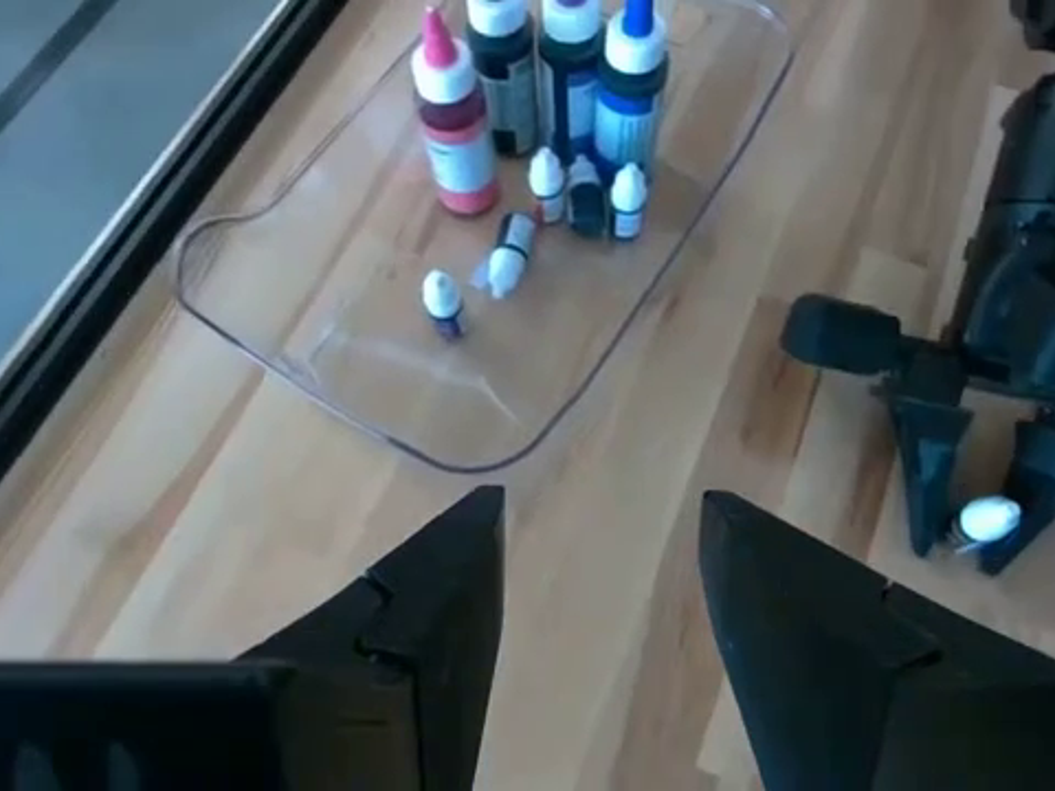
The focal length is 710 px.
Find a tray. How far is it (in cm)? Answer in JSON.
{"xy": [464, 403], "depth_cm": 36.5}
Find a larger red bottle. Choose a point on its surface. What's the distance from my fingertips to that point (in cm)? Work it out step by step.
Where the fingertips would meet: pixel (615, 526), depth ≈ 11.0 cm
Larger red bottle: pixel (445, 75), depth ≈ 31.7 cm
Forward = object depth - fingertip depth = 31.7 - 11.0 = 20.7 cm
Right of the fingertips ≈ -5.7 cm
Down from the fingertips ≈ -16.5 cm
Straight-line distance = sqrt(forward^2 + right^2 + down^2) = sqrt(20.7^2 + (-5.7)^2 + (-16.5)^2) = 27.1 cm
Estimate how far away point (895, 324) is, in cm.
30.2
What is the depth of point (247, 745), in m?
0.035
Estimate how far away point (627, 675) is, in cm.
31.3
